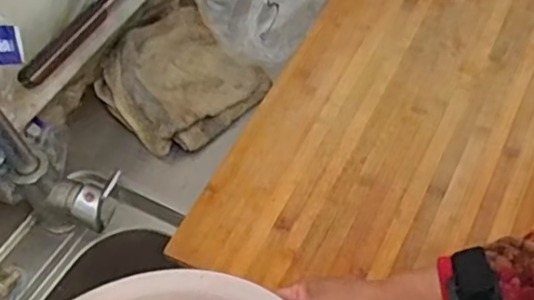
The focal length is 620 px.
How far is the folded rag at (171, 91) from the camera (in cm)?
77.4
